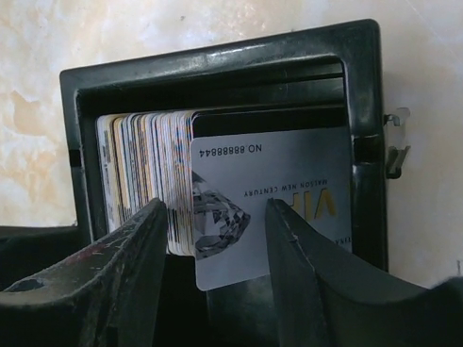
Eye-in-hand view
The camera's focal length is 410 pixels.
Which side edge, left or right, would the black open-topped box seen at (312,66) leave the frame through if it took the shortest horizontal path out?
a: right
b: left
a
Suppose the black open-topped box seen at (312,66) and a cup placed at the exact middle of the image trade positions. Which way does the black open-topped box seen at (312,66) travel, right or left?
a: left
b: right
a
